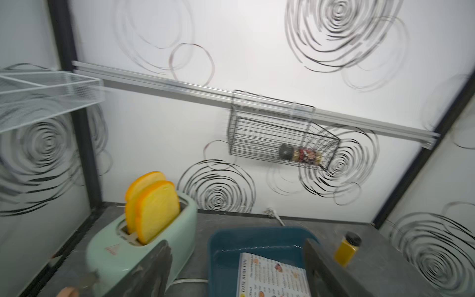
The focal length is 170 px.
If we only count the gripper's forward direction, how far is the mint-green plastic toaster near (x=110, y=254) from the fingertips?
I'd say 11.8 cm.
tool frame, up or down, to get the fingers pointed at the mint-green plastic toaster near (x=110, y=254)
Move the gripper down.
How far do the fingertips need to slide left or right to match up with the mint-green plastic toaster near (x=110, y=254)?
21.8 cm to the left, more or less.
